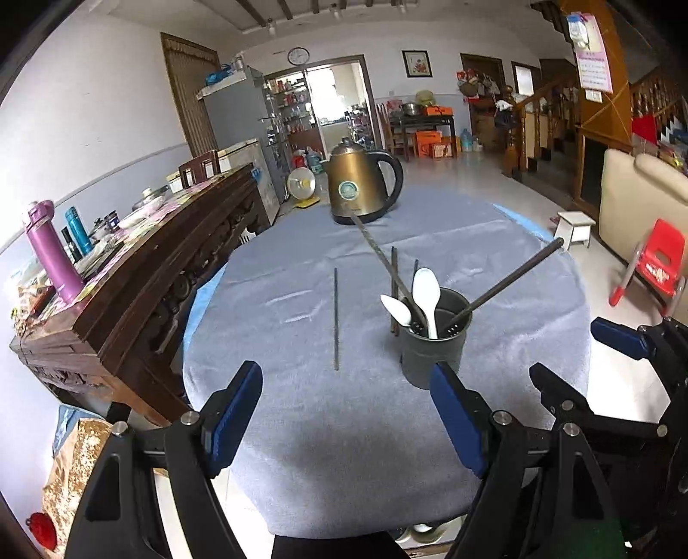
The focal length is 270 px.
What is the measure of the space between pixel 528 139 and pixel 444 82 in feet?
7.572

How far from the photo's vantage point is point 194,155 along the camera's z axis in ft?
6.781

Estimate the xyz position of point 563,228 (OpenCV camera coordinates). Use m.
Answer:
(1.508, -0.459, 1.306)

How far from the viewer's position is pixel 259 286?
54.4cm

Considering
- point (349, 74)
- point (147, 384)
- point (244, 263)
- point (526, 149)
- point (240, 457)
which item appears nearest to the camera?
point (240, 457)

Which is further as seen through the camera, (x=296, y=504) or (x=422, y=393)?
(x=422, y=393)

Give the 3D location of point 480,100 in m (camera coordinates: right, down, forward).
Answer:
(2.520, -3.596, 3.399)

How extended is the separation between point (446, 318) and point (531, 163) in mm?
3319

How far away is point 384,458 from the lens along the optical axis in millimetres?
240

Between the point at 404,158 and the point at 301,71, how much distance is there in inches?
94.89

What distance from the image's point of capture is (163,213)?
1.798 ft

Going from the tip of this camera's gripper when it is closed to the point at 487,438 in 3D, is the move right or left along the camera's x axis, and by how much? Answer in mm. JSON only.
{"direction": "right", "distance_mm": 44}

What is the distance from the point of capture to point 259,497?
22.1cm

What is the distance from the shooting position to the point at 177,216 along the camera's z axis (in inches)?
19.74

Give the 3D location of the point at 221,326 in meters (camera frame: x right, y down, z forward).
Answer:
(-0.233, 0.059, 0.462)

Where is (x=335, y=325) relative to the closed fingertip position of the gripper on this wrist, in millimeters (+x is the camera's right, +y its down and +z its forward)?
(-13, 13, 281)

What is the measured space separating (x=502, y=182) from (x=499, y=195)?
0.501m

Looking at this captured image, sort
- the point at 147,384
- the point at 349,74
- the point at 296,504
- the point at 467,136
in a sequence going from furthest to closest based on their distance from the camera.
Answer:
the point at 467,136 > the point at 349,74 > the point at 147,384 > the point at 296,504

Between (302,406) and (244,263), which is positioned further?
(244,263)

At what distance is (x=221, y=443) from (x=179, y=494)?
25mm

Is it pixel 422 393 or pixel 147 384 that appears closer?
pixel 422 393

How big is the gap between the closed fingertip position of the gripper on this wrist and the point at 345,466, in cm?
18.6

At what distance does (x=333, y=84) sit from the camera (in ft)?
11.751

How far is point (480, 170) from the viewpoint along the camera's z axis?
286.4cm

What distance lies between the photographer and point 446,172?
2932mm

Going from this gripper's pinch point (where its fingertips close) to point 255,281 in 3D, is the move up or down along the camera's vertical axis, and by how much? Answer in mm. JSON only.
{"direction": "up", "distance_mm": 64}

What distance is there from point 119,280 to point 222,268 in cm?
34.2
